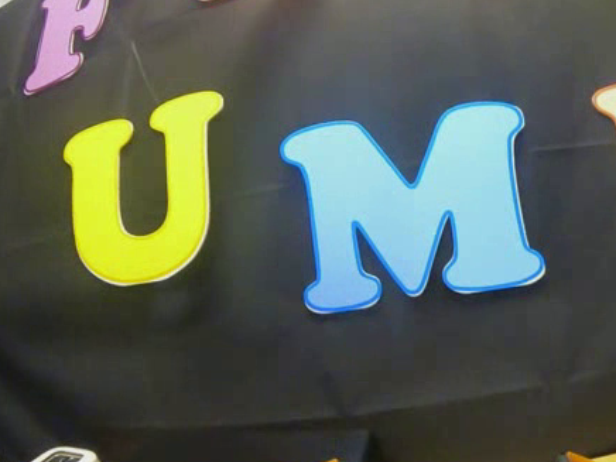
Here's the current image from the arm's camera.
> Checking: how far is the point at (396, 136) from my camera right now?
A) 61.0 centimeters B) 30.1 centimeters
A
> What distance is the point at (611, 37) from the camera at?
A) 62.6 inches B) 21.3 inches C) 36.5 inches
B
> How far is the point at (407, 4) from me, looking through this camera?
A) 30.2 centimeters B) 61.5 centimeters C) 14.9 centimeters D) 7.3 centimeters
B
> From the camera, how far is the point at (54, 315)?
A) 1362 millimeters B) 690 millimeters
B
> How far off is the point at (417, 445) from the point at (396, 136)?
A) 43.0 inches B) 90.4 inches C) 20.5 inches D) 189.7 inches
C
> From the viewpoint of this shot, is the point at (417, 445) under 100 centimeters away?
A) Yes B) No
A
